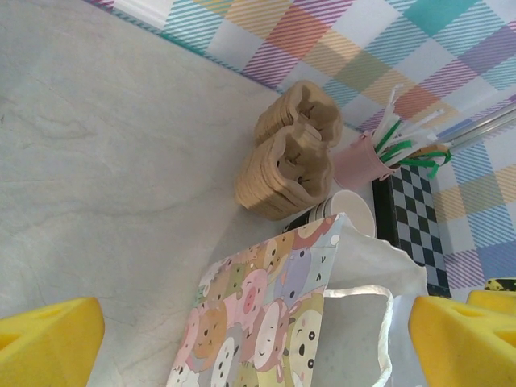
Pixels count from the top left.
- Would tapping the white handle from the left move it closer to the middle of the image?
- No.
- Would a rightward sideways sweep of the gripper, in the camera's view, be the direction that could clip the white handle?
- Yes.
